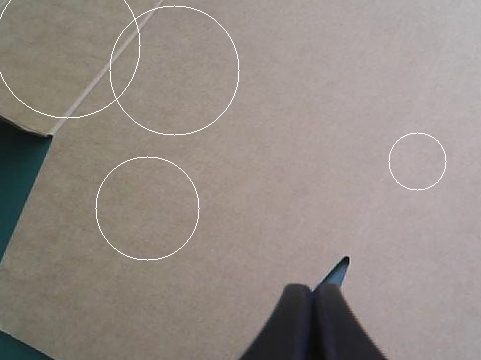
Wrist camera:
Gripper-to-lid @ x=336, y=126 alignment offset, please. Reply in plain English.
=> You point straight at the lid @ x=336, y=126 after moving 1.5 cm right and 1.2 cm up.
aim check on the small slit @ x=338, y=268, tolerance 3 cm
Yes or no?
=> no
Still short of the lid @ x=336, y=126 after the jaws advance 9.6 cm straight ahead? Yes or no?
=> yes
